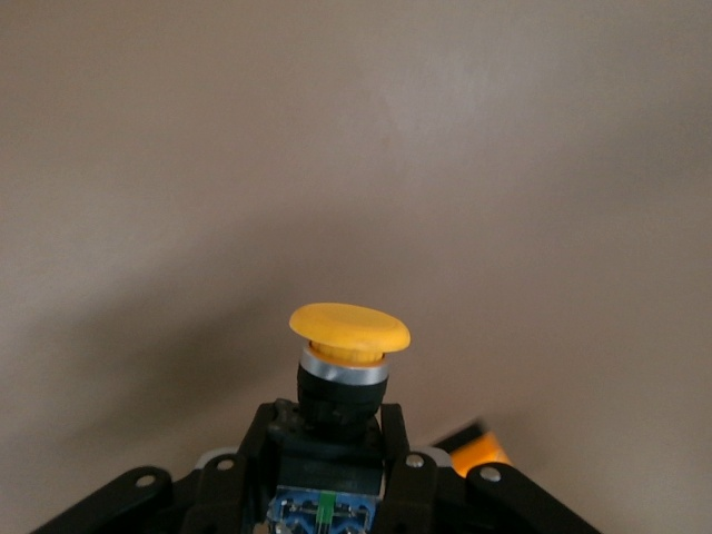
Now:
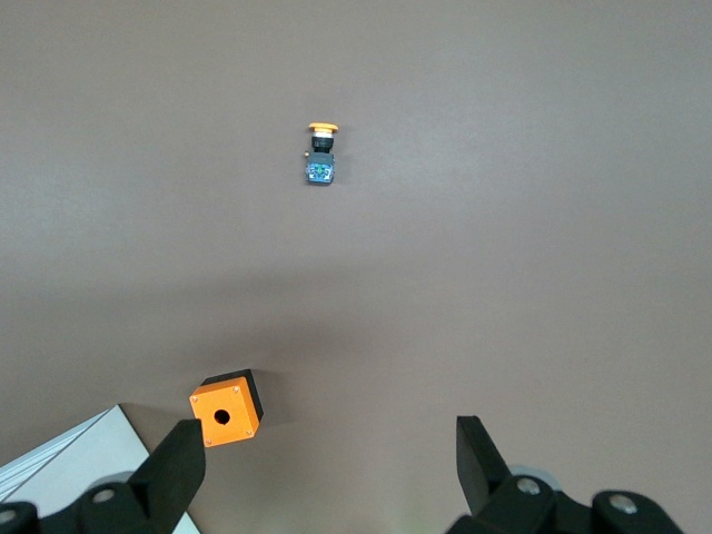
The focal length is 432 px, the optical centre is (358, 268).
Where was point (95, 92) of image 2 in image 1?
[171, 125]
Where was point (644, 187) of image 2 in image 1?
out of view
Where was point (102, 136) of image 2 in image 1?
[200, 182]
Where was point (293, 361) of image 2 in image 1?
[532, 392]
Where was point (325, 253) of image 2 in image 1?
[544, 241]
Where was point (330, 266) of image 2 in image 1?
[555, 257]
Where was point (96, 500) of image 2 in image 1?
on the gripper
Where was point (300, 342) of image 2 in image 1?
[537, 366]
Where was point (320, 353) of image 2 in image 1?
[566, 371]
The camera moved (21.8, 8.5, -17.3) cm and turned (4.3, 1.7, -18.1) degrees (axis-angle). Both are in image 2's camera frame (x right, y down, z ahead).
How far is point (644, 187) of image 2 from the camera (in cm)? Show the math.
Same point in image 1: out of view, so can't triangulate
Depth by eye ≈ 59.6 cm
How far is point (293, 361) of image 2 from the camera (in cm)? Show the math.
Same point in image 1: (532, 392)
Lens distortion: small
Without the rotation = (532, 392) rotated by (-4.3, -1.7, 18.1) degrees = (469, 473)
Shift in x = 469 − 293 = 176 px
Pixels from centre = 469 − 358 = 111 px
Depth = (focal length × move right − pixels from centre × move ahead) ÷ shift = (432 × 21.8 − 111 × (-17.3)) ÷ 176 = (9417.6 − (-1920.3)) ÷ 176 = 11337.9 ÷ 176 = 64.4 cm
